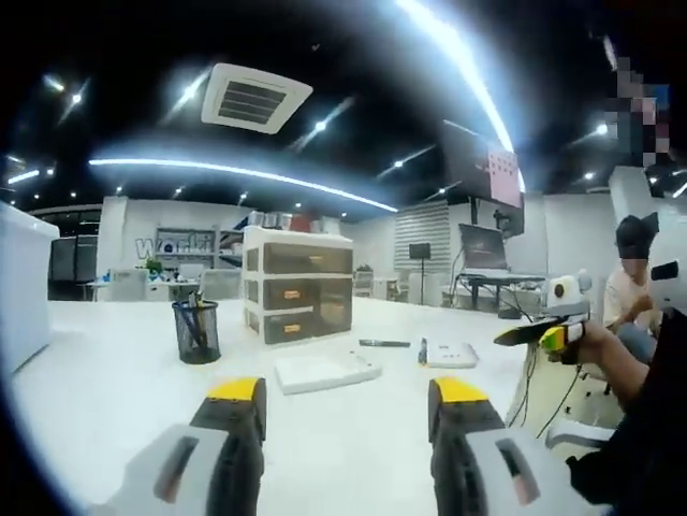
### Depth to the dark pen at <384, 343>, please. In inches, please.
17.7 in

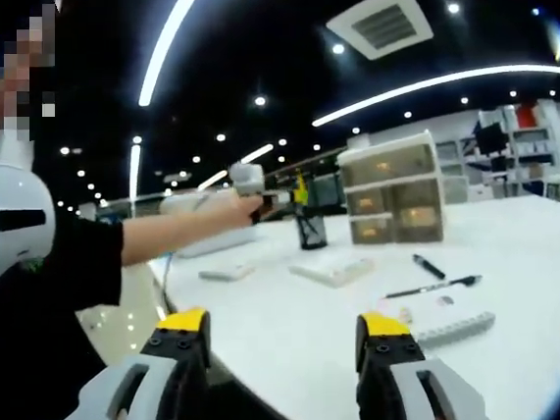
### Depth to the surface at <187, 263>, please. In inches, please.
25.9 in

